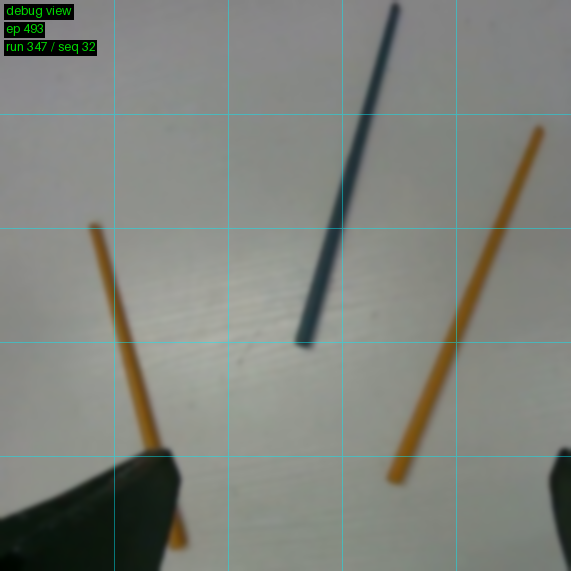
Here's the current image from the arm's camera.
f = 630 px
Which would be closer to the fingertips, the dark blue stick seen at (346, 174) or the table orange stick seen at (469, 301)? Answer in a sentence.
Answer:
That's the table orange stick.
